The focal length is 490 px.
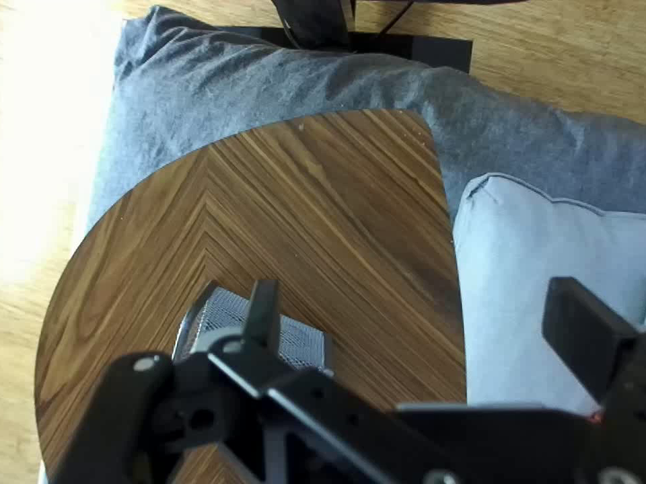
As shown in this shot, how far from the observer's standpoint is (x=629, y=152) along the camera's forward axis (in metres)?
0.864

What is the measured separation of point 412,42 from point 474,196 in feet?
1.706

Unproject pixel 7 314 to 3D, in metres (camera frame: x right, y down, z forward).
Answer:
(-1.013, 0.232, 1.574)

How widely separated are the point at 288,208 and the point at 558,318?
26.8 centimetres

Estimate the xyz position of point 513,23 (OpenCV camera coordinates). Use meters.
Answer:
(0.471, -0.541, 1.229)

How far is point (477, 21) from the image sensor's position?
4.053 feet

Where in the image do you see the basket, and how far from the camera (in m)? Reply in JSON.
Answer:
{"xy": [306, 345], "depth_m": 0.385}

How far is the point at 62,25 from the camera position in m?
1.376

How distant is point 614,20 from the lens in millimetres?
1202

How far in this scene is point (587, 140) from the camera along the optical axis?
871 mm

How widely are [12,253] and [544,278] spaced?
153.1 centimetres

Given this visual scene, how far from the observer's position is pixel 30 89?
142.0 centimetres

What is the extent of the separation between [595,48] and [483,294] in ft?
2.954

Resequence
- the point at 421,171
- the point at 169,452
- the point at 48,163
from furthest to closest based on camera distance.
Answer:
the point at 48,163 > the point at 421,171 > the point at 169,452

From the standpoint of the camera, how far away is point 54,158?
4.758 feet

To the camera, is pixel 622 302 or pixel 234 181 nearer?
pixel 234 181

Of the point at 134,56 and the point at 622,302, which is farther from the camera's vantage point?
the point at 134,56

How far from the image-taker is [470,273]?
0.676m
